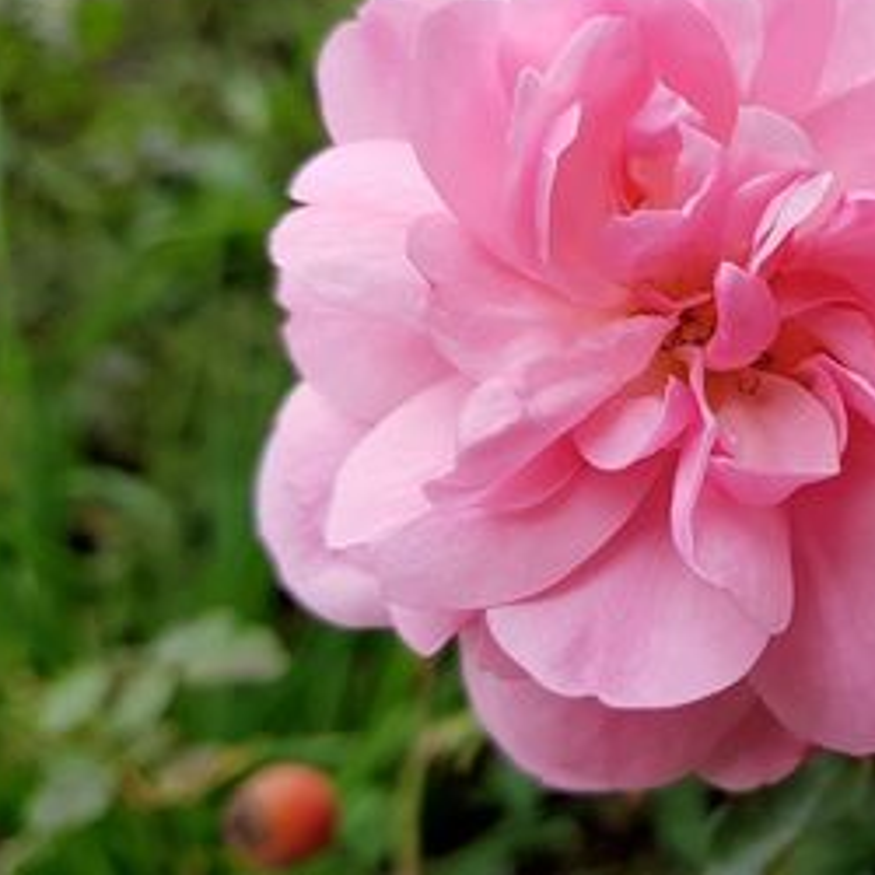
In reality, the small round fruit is 14 mm wide.
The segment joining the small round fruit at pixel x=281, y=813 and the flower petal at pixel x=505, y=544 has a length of 172 mm.
